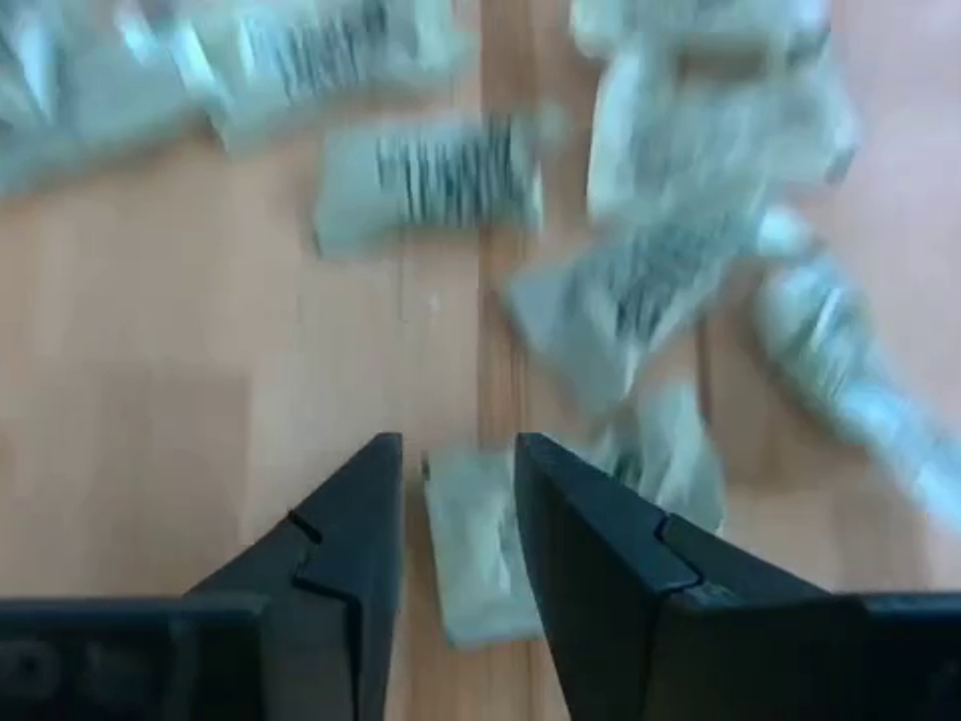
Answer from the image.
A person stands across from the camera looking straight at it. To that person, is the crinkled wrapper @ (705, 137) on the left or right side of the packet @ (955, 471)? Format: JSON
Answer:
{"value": "right"}
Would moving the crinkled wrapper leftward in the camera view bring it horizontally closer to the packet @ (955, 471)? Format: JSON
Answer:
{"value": "no"}
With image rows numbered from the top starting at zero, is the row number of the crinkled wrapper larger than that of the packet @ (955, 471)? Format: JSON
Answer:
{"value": "no"}
